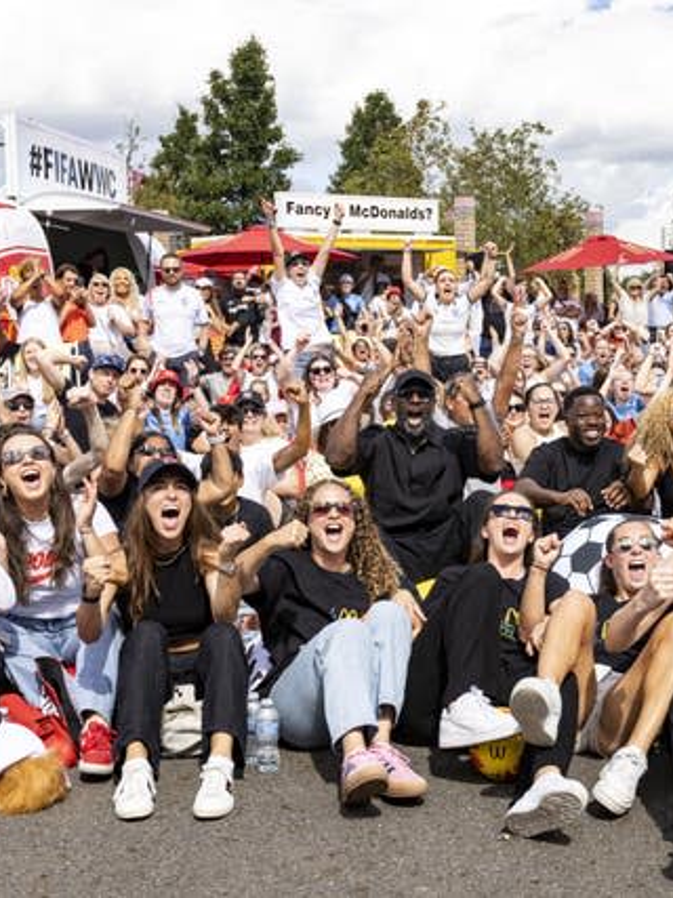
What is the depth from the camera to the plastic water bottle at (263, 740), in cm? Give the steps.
Opposite edges: (267, 698), (265, 773)
Real span across the line of sight ≈ 29.9 cm
Span in the image = √((267 − 265)² + (773 − 698)²) = 75 px
Focal length ≈ 1200 px
Depth = focal length × real span ÷ span in the image = 1200 × 29.9 ÷ 75 = 478.4 cm
